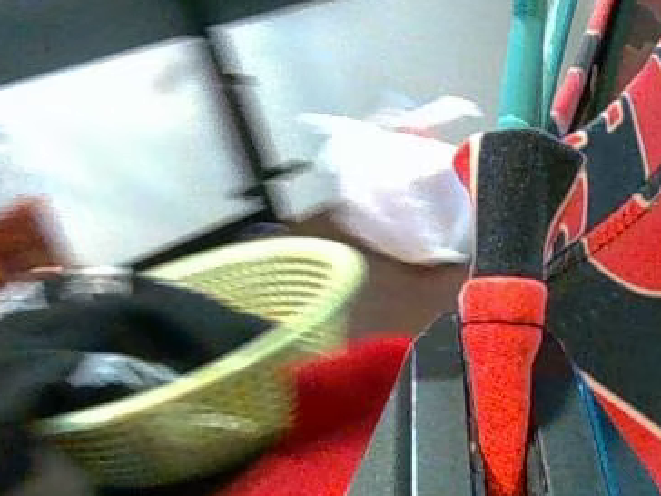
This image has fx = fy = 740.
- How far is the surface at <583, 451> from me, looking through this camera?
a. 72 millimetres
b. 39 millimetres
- a. 72 millimetres
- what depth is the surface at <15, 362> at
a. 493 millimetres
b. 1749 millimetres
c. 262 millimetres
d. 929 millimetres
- a. 493 millimetres
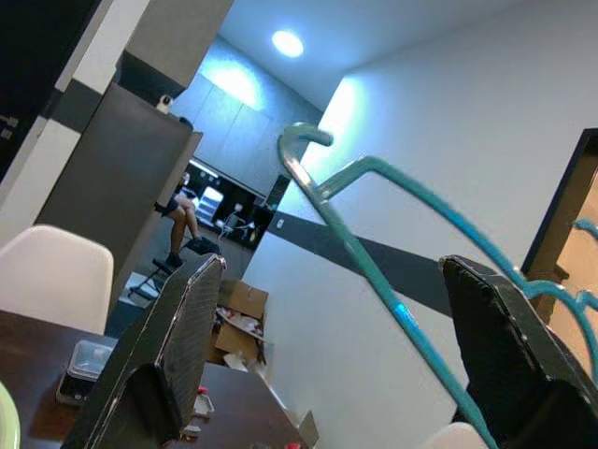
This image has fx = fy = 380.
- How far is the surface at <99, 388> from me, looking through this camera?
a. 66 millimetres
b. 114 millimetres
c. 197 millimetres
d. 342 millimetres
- a. 66 millimetres
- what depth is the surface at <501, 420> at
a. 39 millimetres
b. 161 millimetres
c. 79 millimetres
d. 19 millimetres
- c. 79 millimetres
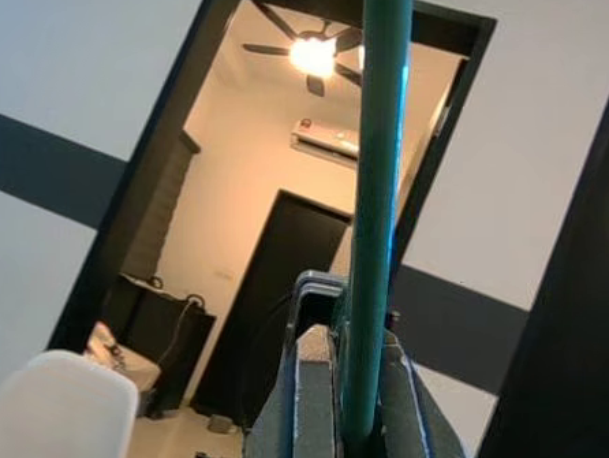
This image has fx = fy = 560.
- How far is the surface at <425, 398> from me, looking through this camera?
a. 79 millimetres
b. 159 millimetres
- a. 79 millimetres
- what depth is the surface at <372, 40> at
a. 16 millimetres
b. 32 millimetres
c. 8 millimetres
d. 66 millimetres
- d. 66 millimetres
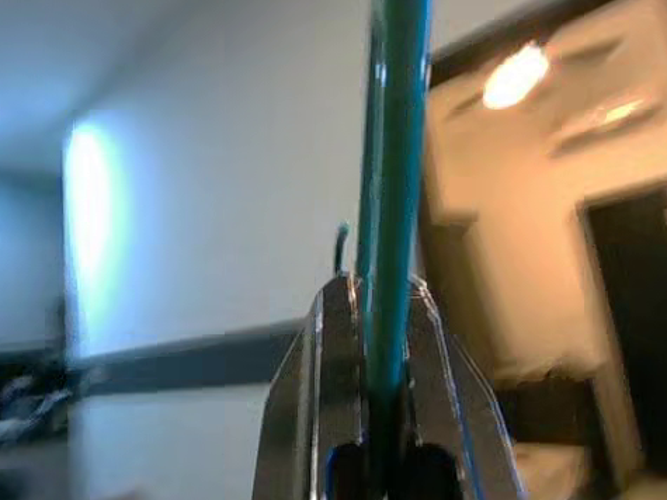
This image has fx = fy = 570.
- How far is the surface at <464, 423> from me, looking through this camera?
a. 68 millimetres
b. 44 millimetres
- a. 68 millimetres
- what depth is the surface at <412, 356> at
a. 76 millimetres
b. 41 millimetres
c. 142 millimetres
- a. 76 millimetres
